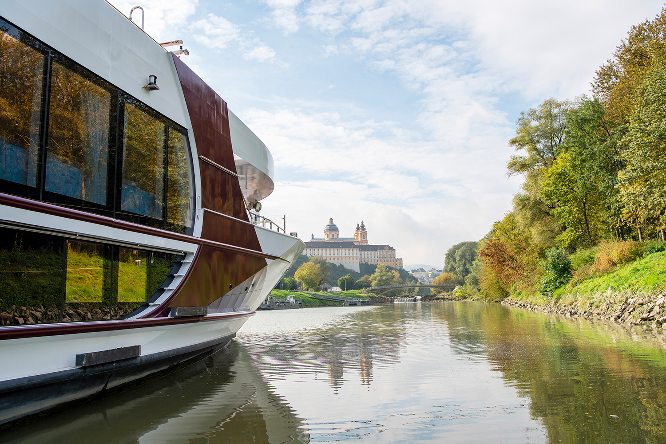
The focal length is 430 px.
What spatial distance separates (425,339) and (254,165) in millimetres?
6894

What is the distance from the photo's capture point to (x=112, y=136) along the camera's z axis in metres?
5.83

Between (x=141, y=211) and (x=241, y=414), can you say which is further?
(x=141, y=211)

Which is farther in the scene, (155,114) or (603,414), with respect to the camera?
(155,114)

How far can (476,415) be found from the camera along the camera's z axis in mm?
4758

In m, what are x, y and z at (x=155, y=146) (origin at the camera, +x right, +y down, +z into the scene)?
(-2.75, -1.18, 6.69)

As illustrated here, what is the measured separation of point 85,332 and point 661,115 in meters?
19.0

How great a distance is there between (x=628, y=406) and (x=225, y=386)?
5.50 metres

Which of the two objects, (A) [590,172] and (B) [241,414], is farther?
(A) [590,172]

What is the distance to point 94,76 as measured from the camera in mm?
5617

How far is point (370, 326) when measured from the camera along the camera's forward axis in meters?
19.0

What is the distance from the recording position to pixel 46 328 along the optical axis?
14.7ft

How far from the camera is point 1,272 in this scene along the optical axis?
4.57 metres

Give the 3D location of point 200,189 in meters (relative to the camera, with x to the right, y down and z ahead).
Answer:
(-2.33, -0.57, 7.55)

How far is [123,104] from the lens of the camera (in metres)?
6.10

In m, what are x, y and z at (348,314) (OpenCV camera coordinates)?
(1.23, 7.21, 33.56)

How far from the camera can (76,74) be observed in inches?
209

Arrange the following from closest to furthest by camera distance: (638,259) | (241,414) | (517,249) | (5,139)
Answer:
(5,139) → (241,414) → (638,259) → (517,249)

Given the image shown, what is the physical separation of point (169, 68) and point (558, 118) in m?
29.7

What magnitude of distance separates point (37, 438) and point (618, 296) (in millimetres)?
17533

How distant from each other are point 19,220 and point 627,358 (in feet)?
30.1

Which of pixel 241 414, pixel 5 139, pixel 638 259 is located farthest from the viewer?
pixel 638 259

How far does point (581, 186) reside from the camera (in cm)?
2411
